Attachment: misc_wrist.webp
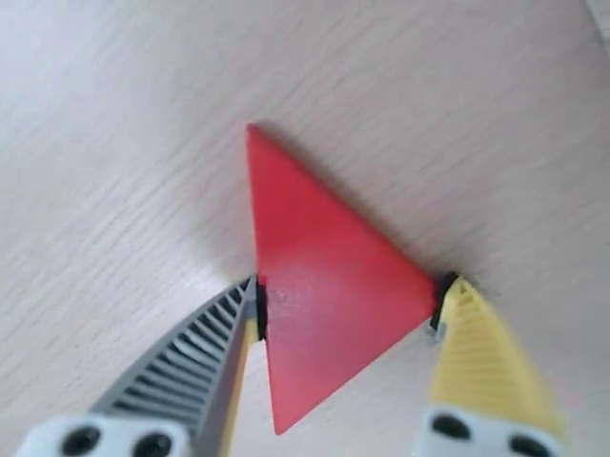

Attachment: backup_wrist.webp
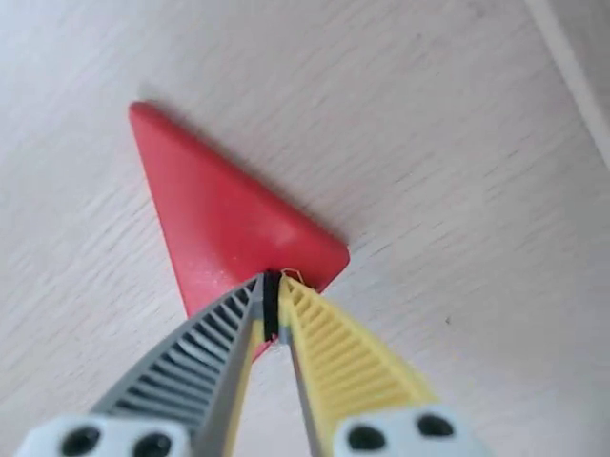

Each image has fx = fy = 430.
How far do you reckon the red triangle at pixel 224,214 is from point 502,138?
8 centimeters
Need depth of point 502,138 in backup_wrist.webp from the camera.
11 centimeters
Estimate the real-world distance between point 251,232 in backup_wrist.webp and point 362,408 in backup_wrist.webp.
6 centimeters
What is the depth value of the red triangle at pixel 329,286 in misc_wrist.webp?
12 centimeters
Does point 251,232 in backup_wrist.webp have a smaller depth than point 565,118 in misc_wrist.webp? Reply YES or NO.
NO
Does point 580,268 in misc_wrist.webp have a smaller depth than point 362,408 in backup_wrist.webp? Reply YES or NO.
NO
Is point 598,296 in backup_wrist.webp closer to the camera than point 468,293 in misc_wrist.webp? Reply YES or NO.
NO
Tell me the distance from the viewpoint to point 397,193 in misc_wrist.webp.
11 centimeters
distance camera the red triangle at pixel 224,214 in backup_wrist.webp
12 centimeters
